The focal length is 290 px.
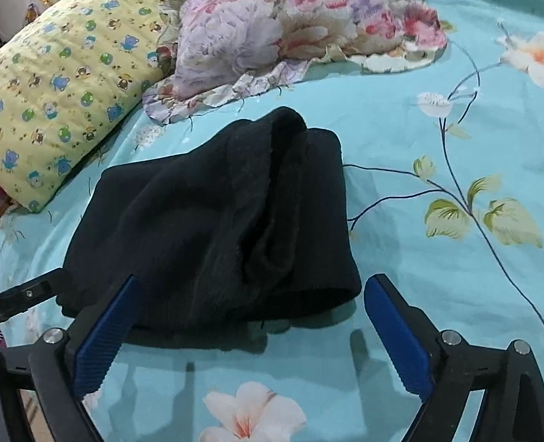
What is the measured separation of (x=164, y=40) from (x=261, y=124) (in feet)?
1.461

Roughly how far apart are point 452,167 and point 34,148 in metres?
0.554

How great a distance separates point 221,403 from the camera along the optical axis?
0.497 feet

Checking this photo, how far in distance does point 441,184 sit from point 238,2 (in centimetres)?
36.5

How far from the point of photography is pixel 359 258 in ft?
0.570

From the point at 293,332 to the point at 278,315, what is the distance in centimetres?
1.4

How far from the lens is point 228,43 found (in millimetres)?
342

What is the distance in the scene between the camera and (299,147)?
0.165 metres

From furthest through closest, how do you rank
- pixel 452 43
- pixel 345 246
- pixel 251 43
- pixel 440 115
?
pixel 251 43, pixel 452 43, pixel 440 115, pixel 345 246

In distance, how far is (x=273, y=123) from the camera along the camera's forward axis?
145 mm

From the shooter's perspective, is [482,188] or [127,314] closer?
[127,314]

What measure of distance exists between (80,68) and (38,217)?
0.911 ft

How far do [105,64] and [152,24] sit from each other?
0.403ft

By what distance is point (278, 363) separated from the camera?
0.513 feet

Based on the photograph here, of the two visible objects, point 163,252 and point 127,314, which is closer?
point 127,314

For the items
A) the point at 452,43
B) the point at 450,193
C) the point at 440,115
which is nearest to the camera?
the point at 450,193

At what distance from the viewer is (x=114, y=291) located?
0.095 m

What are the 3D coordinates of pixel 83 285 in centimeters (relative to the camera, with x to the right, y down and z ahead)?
(-14.7, 5.4, 19.0)

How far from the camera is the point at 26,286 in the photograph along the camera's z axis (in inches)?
5.83

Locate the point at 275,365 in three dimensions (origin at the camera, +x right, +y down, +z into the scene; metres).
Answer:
(0.003, 0.086, 0.157)

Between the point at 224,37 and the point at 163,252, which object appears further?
the point at 224,37

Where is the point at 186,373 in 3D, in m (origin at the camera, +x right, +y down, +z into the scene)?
(-0.056, 0.106, 0.173)

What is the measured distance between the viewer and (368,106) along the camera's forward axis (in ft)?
0.790
